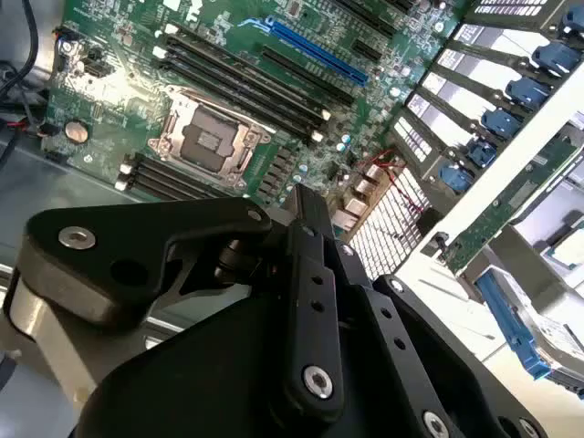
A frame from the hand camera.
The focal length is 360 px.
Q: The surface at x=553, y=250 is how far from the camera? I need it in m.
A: 0.411
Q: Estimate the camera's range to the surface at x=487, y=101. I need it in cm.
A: 22.6
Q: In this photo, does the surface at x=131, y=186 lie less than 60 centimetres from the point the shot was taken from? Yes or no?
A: Yes.
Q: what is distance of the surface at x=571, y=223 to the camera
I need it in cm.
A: 39.8
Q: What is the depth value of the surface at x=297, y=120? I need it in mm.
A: 329
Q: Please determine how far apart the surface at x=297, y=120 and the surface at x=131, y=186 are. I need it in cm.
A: 17.7
